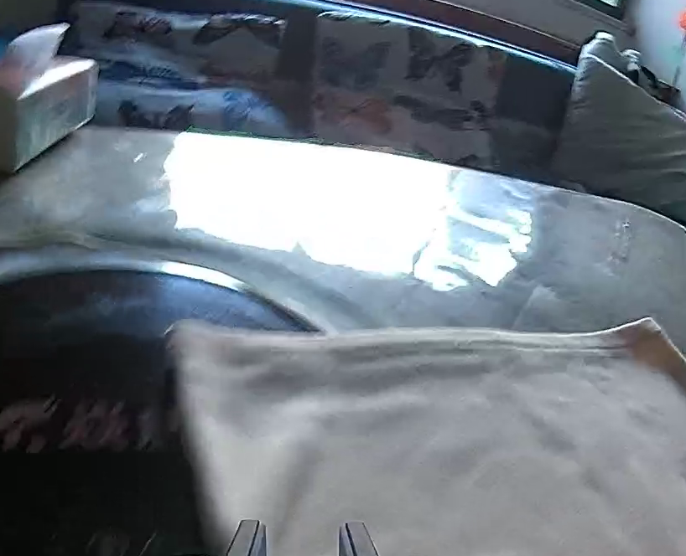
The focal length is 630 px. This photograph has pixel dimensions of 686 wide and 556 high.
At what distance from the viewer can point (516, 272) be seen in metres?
0.39

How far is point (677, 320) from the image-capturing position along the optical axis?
39.4cm

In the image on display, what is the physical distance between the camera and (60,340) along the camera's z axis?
243 mm

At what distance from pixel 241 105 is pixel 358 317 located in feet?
4.44

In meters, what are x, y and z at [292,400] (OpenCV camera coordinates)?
(-0.019, 0.047, 0.235)

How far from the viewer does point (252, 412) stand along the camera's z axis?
0.22 meters

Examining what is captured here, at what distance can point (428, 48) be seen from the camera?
71.04 inches

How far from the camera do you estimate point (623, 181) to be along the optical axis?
2.01 meters

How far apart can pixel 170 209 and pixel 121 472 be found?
20.4 centimetres

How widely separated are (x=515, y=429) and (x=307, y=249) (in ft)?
0.52

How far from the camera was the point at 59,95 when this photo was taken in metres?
0.40

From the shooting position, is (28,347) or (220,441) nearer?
(220,441)

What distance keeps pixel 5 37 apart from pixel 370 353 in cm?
160.6

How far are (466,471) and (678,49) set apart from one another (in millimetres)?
2963

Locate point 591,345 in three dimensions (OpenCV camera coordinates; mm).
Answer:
(133, 32, 314)

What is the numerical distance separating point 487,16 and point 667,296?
219.3 cm

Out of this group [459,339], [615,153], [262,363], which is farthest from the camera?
[615,153]

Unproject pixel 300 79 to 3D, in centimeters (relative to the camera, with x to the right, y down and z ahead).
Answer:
(-11.5, -58.4, 175.2)

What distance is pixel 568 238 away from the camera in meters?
0.47

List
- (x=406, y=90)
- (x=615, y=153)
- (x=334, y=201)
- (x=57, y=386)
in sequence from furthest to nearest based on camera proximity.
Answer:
(x=615, y=153) > (x=406, y=90) > (x=334, y=201) > (x=57, y=386)

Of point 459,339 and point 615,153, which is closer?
point 459,339

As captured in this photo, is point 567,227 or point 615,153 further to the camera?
point 615,153

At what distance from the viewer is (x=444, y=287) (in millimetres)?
347
